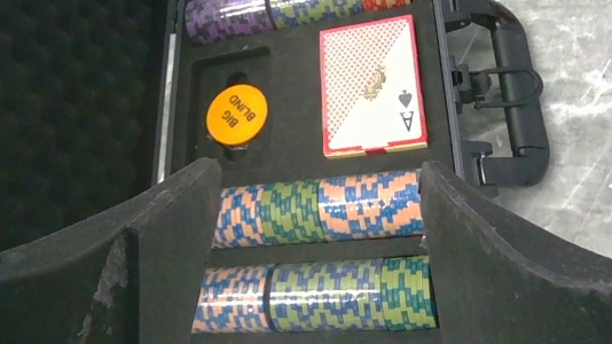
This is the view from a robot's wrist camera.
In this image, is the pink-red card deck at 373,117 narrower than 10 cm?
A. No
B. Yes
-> B
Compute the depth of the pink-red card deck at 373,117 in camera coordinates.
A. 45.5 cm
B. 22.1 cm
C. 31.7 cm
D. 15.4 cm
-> C
